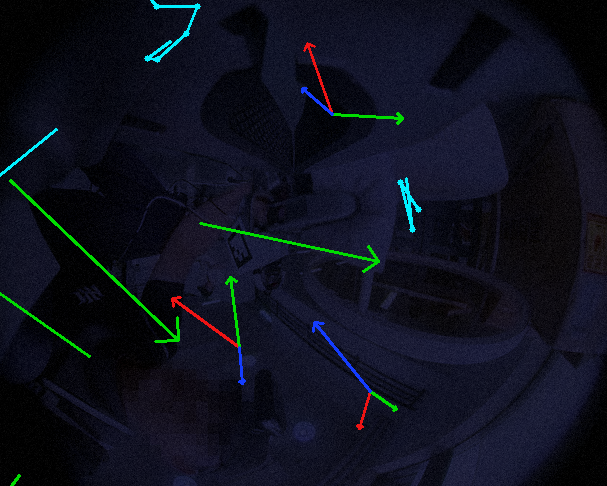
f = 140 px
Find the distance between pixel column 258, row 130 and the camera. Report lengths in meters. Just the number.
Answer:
0.065
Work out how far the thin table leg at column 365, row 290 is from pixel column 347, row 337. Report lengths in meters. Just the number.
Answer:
3.247
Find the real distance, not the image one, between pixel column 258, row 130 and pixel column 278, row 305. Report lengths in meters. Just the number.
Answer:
5.426
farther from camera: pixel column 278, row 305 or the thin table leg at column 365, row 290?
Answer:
pixel column 278, row 305
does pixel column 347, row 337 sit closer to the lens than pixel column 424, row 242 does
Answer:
no
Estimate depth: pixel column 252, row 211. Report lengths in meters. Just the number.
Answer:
0.182
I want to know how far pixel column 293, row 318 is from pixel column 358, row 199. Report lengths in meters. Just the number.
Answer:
4.825
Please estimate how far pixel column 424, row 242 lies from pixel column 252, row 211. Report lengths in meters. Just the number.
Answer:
1.140
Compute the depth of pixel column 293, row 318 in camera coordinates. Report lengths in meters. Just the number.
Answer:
4.270
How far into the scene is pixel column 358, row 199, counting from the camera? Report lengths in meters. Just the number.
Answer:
0.137
